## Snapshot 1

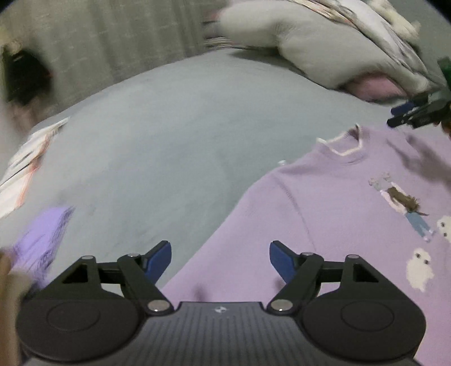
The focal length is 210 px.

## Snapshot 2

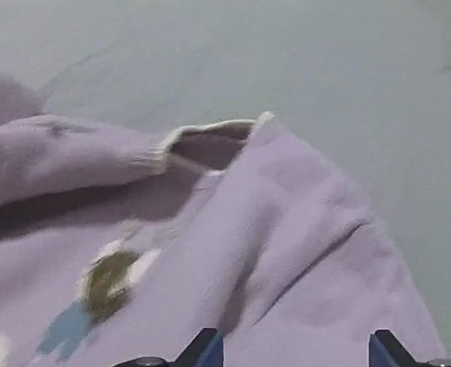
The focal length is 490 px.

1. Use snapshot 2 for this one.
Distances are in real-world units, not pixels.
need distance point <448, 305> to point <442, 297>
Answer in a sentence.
Point <448, 305> and point <442, 297> are 0.007 m apart.
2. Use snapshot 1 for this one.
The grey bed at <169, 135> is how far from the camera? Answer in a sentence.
From the lens, the grey bed at <169, 135> is about 0.436 m away.
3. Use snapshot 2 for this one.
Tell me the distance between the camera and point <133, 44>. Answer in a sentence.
From where the picture was taken, point <133, 44> is about 0.614 m away.
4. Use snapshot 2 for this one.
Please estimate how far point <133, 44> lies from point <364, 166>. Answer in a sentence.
Point <133, 44> and point <364, 166> are 0.347 m apart.
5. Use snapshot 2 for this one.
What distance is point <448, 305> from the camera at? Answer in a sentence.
The depth at point <448, 305> is 0.311 m.
